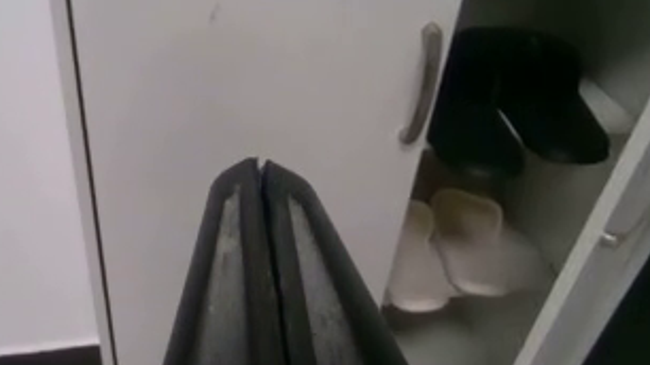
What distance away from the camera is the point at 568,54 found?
2.395 ft

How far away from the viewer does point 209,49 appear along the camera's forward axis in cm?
43.3

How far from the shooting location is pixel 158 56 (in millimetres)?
423

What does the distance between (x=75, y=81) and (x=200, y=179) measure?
12.1 centimetres

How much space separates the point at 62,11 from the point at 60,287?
61.5 centimetres

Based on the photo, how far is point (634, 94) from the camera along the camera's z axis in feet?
2.30

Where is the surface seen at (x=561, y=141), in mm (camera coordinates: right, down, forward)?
(202, -36, 656)

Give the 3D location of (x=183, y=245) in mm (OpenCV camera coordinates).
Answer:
(-110, 48, 527)

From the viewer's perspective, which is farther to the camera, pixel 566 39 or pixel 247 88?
pixel 566 39

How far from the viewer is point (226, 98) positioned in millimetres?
460

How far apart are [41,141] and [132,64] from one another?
395mm

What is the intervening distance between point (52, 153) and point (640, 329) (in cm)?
75.4

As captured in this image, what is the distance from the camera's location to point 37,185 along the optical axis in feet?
2.60

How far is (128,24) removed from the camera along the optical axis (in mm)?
404

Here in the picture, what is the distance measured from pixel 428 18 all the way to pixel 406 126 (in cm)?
8.3

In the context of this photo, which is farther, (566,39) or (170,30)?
(566,39)

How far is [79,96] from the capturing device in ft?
1.37

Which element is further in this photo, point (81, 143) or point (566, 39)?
point (566, 39)

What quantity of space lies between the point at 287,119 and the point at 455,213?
1.434 feet

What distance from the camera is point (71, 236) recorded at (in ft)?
2.79

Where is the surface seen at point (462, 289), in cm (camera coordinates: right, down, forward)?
(14.5, 11.8, 79.6)
